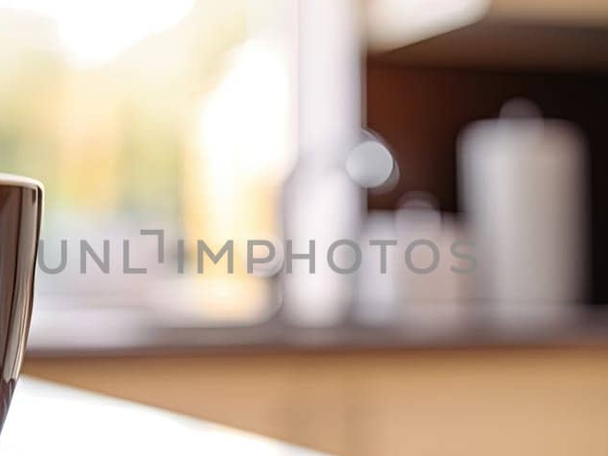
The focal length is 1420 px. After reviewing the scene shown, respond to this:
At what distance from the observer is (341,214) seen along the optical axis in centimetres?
305

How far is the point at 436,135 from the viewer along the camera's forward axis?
318 cm

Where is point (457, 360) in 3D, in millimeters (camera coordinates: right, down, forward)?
(261, 225, 2417)

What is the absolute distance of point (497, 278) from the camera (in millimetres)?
2944

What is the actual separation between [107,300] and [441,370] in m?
0.86

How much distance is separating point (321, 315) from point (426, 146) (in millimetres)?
476

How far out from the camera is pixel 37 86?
116 inches

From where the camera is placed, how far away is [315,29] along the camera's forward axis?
3.10 m

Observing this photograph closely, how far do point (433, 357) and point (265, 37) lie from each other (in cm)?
106

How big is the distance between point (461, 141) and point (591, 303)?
52 centimetres

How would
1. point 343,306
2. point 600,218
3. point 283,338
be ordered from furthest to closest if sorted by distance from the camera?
point 600,218 > point 343,306 > point 283,338

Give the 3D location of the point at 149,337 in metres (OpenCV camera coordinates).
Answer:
(-0.26, 0.18, 2.35)

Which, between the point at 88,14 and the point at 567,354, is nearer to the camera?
the point at 567,354

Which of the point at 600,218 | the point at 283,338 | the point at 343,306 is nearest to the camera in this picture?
the point at 283,338

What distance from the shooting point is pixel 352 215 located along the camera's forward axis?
120 inches

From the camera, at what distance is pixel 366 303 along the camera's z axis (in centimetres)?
284

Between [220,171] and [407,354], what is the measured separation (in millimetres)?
885

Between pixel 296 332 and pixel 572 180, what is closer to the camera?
pixel 296 332

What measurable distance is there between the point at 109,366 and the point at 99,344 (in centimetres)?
4

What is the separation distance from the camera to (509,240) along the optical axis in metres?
2.91

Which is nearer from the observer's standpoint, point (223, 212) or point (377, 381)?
point (377, 381)

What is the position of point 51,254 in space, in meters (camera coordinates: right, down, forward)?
(-0.53, 0.05, 2.95)

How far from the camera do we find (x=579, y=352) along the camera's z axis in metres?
2.50
